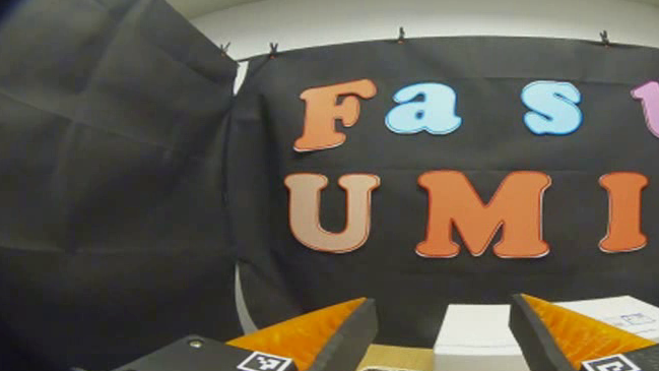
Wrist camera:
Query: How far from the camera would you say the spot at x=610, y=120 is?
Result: 53.0 cm
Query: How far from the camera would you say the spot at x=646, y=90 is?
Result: 47.3 cm
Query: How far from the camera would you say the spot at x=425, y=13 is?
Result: 119.8 cm
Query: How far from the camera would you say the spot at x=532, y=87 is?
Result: 60.0 cm
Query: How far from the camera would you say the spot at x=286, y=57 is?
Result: 83.5 cm
